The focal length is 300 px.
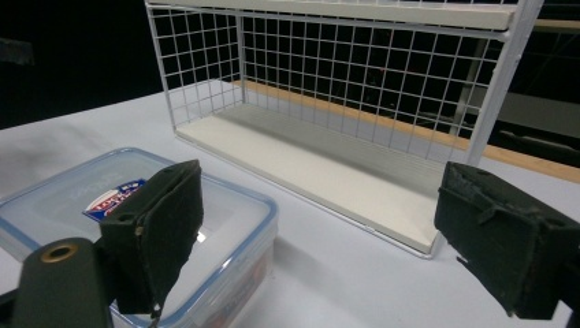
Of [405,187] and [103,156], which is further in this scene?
[405,187]

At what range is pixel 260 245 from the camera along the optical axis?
20.7 cm

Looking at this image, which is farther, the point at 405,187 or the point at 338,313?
the point at 405,187

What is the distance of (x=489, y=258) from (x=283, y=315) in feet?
0.595

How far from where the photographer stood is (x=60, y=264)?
0.055 metres

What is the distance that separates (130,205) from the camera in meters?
0.067

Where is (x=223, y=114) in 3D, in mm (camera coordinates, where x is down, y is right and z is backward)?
(-87, -115, -520)

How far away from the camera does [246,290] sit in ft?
0.705

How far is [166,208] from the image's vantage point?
2.79 inches

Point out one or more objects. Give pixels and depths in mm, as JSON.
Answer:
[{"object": "box", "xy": [222, 212], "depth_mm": 215}]

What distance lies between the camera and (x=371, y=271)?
25.6 cm

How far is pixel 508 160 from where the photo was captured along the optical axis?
41.8 centimetres

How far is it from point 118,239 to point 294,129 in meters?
0.418

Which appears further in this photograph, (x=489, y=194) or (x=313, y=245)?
(x=313, y=245)

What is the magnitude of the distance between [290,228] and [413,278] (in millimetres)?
119

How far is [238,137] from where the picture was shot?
1.457 feet

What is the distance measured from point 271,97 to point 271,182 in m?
0.293

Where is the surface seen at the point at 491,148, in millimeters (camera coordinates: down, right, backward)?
(-23, 308, -450)
